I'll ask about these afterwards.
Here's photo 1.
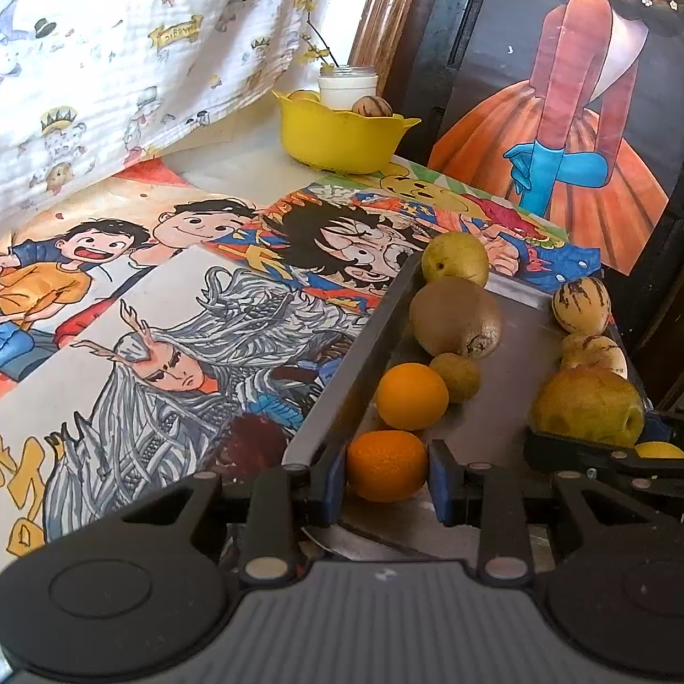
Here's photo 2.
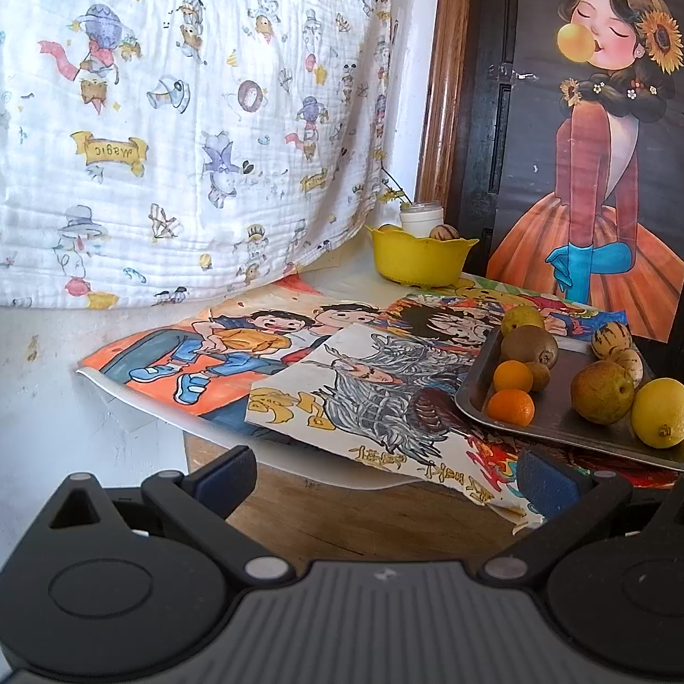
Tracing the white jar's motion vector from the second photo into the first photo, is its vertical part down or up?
up
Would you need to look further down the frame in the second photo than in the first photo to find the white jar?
yes
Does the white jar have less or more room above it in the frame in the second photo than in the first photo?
more
